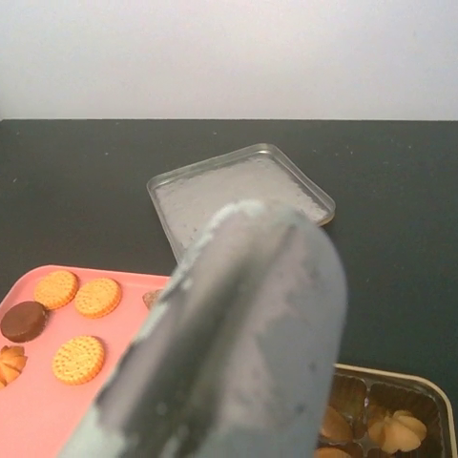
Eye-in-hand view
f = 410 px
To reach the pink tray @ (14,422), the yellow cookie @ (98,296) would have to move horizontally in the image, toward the left.
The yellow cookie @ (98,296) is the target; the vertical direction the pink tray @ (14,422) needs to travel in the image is up.
